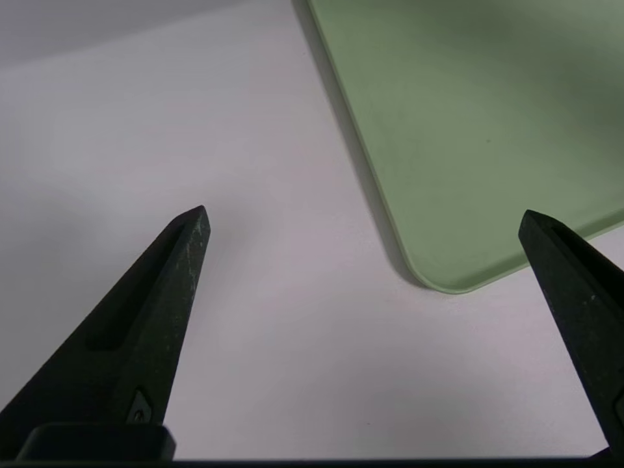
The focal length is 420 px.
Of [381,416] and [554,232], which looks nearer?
[554,232]

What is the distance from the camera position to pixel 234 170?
26.1 centimetres

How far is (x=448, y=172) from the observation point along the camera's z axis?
0.901ft

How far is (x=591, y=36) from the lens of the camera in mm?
296

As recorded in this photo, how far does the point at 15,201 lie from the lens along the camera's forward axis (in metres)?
0.244

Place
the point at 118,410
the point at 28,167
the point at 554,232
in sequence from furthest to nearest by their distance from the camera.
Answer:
the point at 28,167 → the point at 554,232 → the point at 118,410

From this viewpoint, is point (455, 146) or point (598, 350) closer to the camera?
point (598, 350)

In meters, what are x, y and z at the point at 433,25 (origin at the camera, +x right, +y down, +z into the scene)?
(0.083, -0.143, 0.282)

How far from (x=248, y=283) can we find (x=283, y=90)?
12.4 cm

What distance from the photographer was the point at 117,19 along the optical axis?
0.855 feet

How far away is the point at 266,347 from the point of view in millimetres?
254

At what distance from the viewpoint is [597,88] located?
293mm

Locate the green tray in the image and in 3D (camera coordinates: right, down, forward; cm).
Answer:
[501, 130], at (13.0, -7.1, 28.2)

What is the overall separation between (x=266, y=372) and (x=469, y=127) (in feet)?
0.680

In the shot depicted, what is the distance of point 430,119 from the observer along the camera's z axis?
0.276 m

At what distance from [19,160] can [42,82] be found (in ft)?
0.158

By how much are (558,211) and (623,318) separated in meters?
0.233

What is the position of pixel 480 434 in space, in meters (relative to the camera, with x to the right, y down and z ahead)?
(0.110, 0.130, 0.265)
